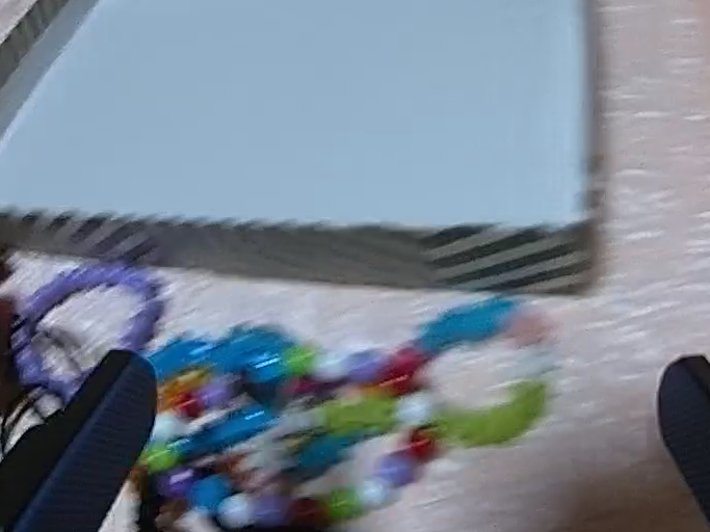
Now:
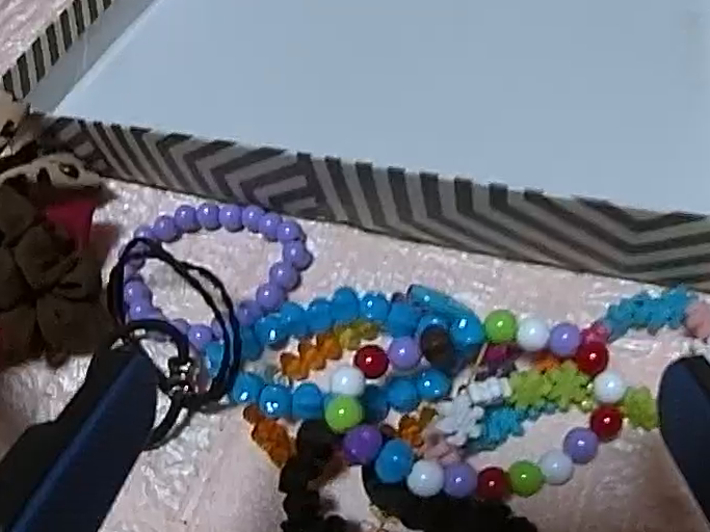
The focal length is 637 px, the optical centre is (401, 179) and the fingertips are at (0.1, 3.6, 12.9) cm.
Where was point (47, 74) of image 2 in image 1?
out of view
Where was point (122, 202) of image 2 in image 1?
[17, 274]
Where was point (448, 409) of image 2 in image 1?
[256, 445]
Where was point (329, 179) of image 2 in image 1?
[164, 236]
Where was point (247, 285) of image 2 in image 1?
[112, 340]
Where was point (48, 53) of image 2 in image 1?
out of view
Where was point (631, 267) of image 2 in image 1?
[444, 281]
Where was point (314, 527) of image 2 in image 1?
out of view
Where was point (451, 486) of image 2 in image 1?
[261, 518]
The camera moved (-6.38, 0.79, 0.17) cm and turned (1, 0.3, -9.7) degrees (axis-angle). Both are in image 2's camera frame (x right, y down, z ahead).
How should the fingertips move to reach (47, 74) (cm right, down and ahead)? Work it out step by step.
In image 1: out of view, so can't triangulate
Estimated depth ~ 29.1 cm
Right of the camera ~ -18.4 cm
Down from the camera ~ -5.5 cm
From the fingertips = (right, down, depth) - fingertips = (-18.4, -5.5, 29.1) - (0.1, 3.6, 12.9) = (-18.5, -9.1, 16.2) cm
Between the fingers? no
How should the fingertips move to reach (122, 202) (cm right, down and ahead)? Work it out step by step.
In image 1: (17, 274)
Lens distortion: too large to triangulate
Estimated depth ~ 24.6 cm
Right of the camera ~ -11.6 cm
Down from the camera ~ 0.9 cm
From the fingertips = (right, down, depth) - fingertips = (-11.6, 0.9, 24.6) - (0.1, 3.6, 12.9) = (-11.7, -2.7, 11.7) cm
Between the fingers? no
